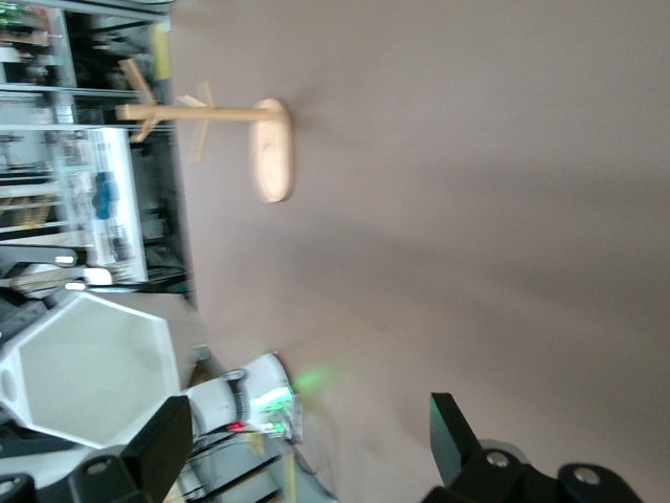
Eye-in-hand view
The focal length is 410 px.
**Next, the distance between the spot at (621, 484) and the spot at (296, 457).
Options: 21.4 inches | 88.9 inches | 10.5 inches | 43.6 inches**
43.6 inches

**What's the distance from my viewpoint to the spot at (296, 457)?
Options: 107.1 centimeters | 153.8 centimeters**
107.1 centimeters

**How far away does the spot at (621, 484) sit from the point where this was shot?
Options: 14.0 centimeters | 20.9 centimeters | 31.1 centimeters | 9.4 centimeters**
9.4 centimeters

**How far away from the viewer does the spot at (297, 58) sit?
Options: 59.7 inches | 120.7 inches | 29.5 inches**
29.5 inches

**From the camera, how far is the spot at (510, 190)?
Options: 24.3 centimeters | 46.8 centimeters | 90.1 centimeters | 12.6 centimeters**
46.8 centimeters

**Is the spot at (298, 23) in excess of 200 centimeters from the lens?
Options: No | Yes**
No

